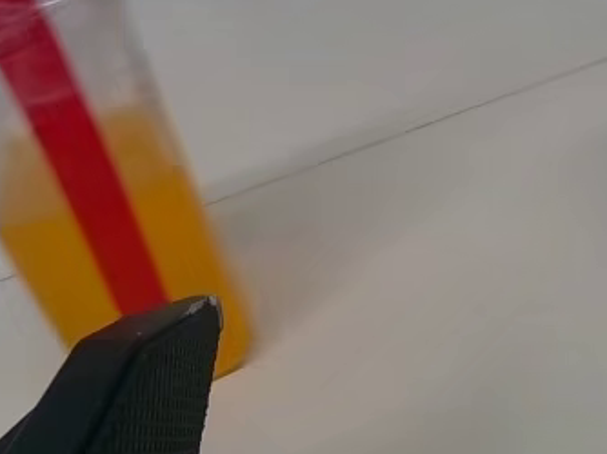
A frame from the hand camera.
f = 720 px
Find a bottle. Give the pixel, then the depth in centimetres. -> (15, 89), 15.4cm
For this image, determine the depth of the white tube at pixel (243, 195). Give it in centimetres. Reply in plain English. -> The camera can't see the white tube from here.
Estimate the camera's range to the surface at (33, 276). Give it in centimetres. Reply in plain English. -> Roughly 18.0cm from the viewpoint.
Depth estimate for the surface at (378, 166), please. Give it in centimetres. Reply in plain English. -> Roughly 26.9cm from the viewpoint.
